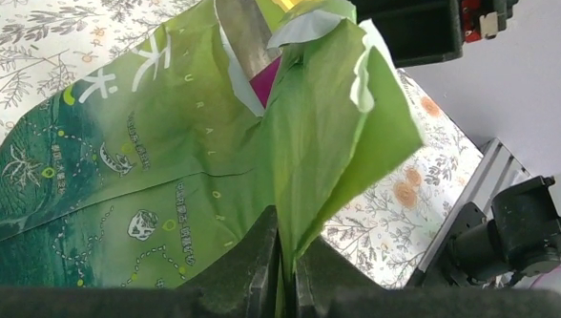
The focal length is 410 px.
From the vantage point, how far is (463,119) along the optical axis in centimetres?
75.8

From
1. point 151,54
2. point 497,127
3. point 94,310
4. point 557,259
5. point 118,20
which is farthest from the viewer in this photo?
point 497,127

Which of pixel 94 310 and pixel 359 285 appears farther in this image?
pixel 359 285

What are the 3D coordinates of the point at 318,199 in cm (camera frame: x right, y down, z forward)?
(0.9, 1.0, 9.8)

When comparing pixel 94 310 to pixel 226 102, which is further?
pixel 226 102

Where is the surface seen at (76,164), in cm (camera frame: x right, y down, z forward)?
(-10.1, 0.3, 20.5)

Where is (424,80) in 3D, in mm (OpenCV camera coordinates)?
(268, -146, 758)

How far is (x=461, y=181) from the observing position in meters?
0.615

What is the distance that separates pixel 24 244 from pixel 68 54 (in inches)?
10.60

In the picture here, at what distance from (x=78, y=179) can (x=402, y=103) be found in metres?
0.168

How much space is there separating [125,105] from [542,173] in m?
0.749

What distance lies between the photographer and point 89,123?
209 mm

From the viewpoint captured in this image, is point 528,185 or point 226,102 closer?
point 226,102

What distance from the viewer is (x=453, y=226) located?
0.541 meters

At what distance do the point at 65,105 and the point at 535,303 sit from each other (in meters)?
0.226

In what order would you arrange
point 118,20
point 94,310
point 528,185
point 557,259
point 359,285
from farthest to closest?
point 118,20, point 528,185, point 557,259, point 359,285, point 94,310

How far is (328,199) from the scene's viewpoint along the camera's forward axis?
0.097 metres

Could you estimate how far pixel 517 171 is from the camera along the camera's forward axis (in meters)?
0.709

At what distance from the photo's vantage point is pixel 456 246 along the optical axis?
0.501 metres

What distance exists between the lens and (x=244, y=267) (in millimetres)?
89

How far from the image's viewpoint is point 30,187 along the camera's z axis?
8.09 inches

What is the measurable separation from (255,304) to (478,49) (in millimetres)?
740

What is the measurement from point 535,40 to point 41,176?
70.7 cm
